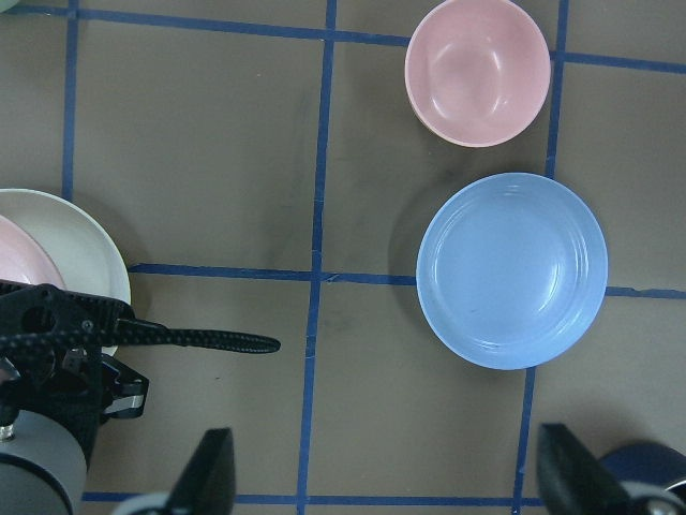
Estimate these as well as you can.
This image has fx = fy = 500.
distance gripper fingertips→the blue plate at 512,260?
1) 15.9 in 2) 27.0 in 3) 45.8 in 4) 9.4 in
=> 1
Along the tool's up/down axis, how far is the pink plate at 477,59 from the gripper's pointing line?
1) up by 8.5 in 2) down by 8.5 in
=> 1
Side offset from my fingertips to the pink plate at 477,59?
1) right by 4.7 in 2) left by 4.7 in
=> 1
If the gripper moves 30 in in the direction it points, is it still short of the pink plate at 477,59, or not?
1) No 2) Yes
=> 1
